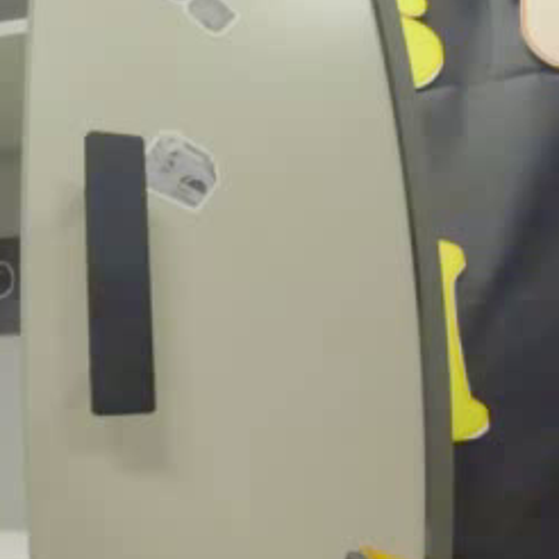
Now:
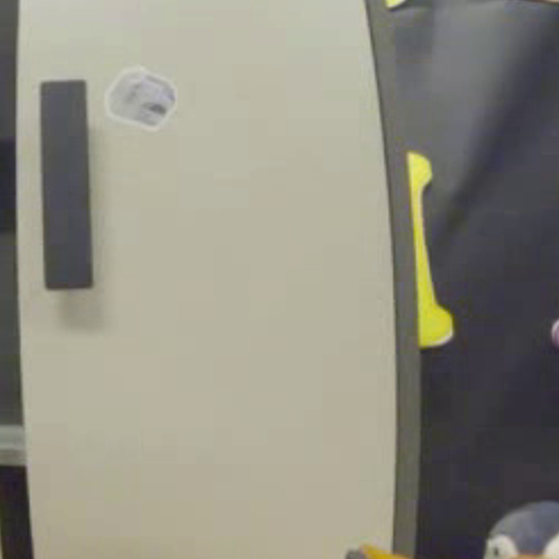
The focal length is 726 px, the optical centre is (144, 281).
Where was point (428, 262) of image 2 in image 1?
[462, 352]
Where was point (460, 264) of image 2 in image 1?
[496, 355]
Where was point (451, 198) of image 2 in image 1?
[485, 287]
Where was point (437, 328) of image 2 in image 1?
[471, 421]
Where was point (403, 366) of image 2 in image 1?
[433, 455]
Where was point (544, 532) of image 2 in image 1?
out of view
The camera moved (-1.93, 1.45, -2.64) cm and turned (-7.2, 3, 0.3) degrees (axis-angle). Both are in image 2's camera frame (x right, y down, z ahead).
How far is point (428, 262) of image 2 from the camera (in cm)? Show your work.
Same point in image 1: (462, 352)
Lens distortion: too large to triangulate
Depth by eye ~ 102.8 cm
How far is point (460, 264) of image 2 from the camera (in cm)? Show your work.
Same point in image 1: (496, 355)
Lens distortion: too large to triangulate
Depth by eye ~ 101.9 cm
